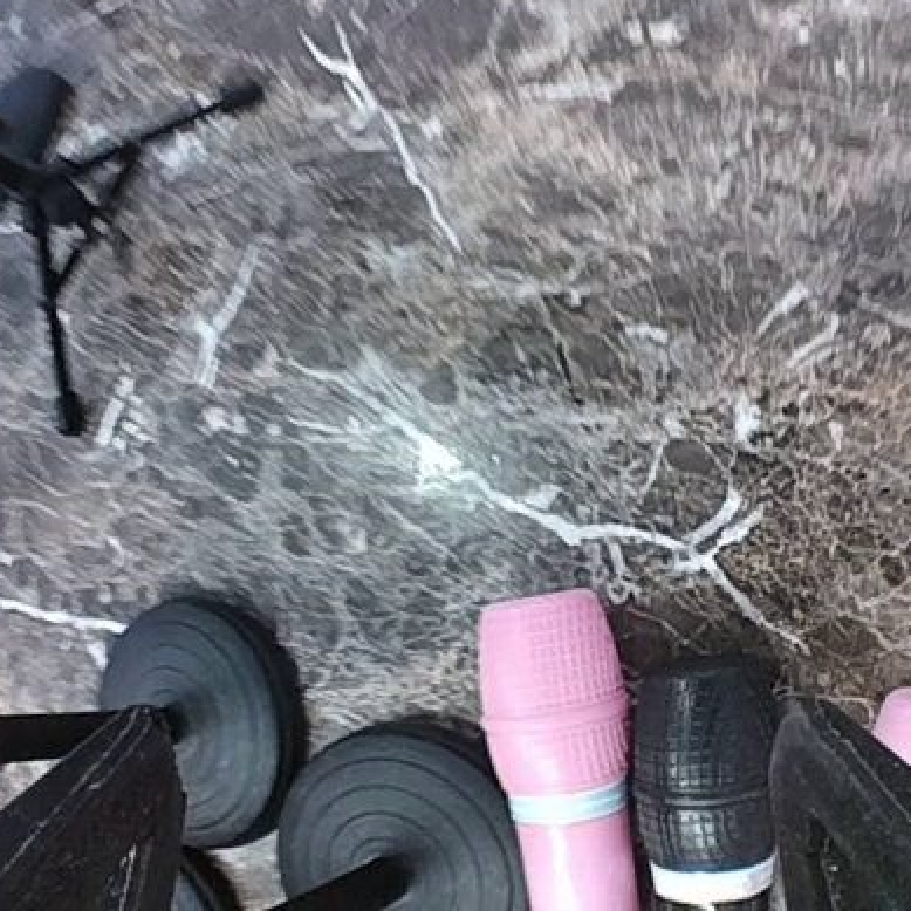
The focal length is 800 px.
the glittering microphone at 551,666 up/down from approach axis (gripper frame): Down: 8.7 cm
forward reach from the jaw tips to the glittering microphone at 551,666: 9.5 cm
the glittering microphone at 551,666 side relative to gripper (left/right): Right
